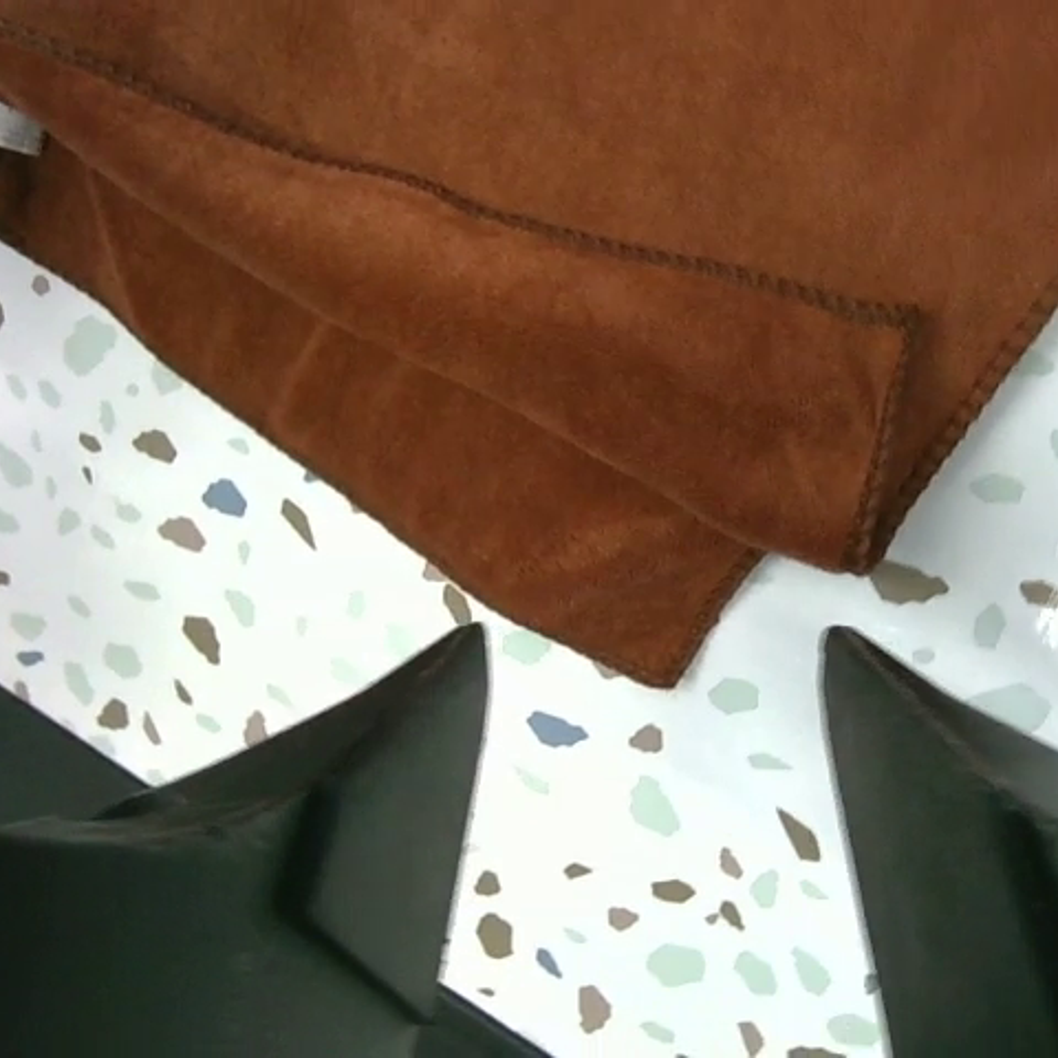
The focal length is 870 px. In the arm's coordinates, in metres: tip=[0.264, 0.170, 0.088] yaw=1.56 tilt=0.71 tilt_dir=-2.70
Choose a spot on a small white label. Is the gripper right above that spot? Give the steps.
Small white label: at (5, 131)
Going straight down, the gripper lands at: (750, 557)
Gap right in the image ≈ -0.229 m
Gap up in the image ≈ 0.110 m
Image right, in the arm's axes = (cos(yaw), sin(yaw)) = (cos(1.56), sin(1.56)) = (0.011, 1.000)
Image up, in the arm's axes = (-sin(yaw), cos(yaw)) = (-1.000, 0.011)
Move = gap right * image right + gap up * image up = -0.229 * (0.011, 1.000) + 0.110 * (-1.000, 0.011) = (-0.113, -0.228) m
New position = tip + move = (0.264, 0.170) + (-0.113, -0.228) = (0.151, -0.058) m
Length of the move = sqrt((-0.113)^2 + (-0.228)^2) = 0.254 m
Lined up (within 0.02 m)? 0.254 >= 0.02, so no
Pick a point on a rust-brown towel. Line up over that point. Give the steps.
Rust-brown towel: at (631, 296)
Going straight down, the gripper lands at: (750, 557)
Gap right in the image ≈ -0.033 m
Gap up in the image ≈ 0.060 m
Image right, in the arm's axes = (cos(yaw), sin(yaw)) = (cos(1.56), sin(1.56)) = (0.011, 1.000)
Image up, in the arm's axes = (-sin(yaw), cos(yaw)) = (-1.000, 0.011)
Move = gap right * image right + gap up * image up = -0.033 * (0.011, 1.000) + 0.060 * (-1.000, 0.011) = (-0.060, -0.032) m
New position = tip + move = (0.264, 0.170) + (-0.060, -0.032) = (0.204, 0.138) m
Length of the move = sqrt((-0.060)^2 + (-0.032)^2) = 0.068 m
Lined up before moving (within 0.02 m)? 0.068 >= 0.02, so no
